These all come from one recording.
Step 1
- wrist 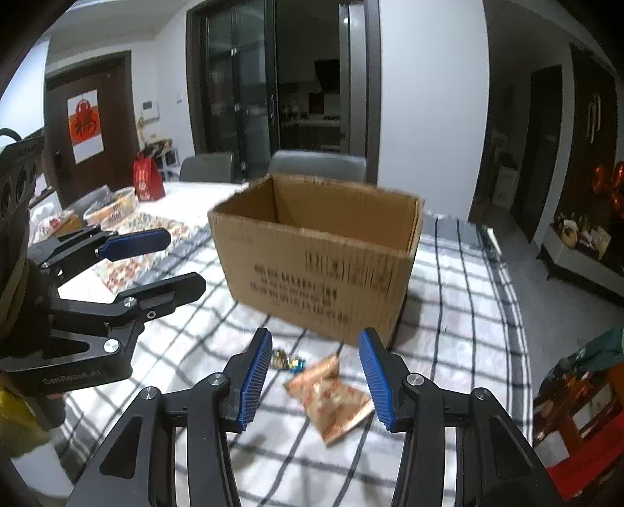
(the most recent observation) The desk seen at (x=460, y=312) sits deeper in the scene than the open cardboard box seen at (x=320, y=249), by 108 millimeters.
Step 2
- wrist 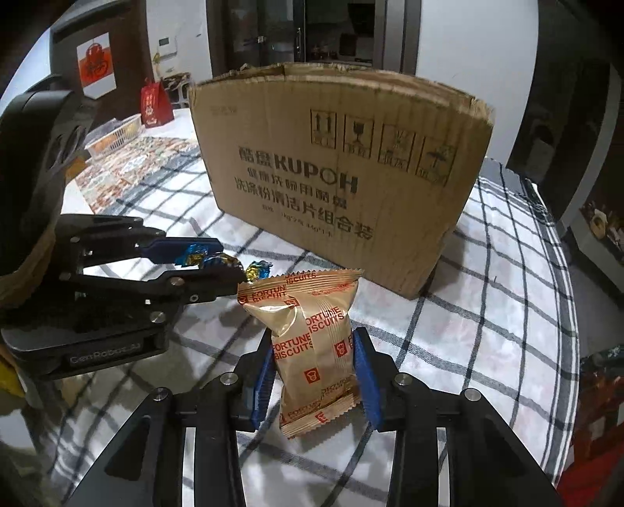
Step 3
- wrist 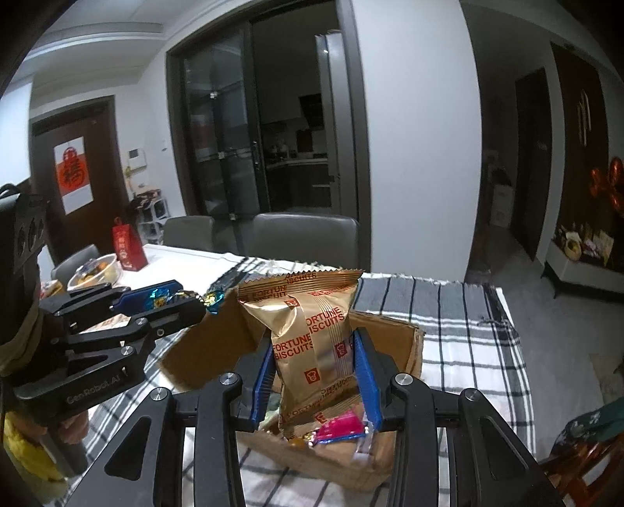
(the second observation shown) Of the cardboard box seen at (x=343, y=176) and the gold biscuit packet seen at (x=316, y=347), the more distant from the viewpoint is the cardboard box.
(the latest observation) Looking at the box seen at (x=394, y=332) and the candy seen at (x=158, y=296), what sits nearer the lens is the candy.
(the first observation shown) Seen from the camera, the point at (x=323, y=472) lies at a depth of 169 millimeters.
